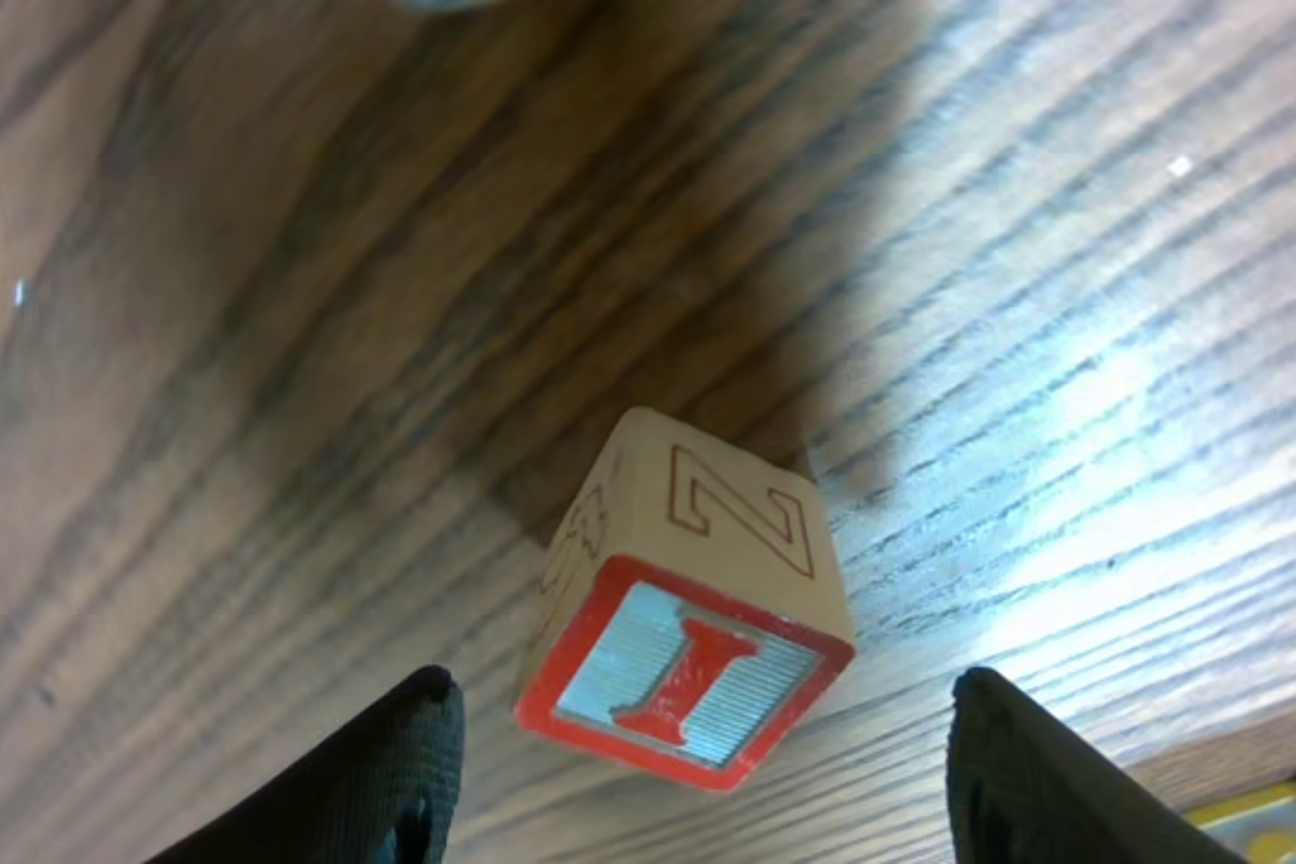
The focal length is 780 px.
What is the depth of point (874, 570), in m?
0.12
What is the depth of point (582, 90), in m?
0.08
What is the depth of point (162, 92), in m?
0.08
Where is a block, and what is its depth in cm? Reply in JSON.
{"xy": [694, 637], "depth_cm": 8.2}
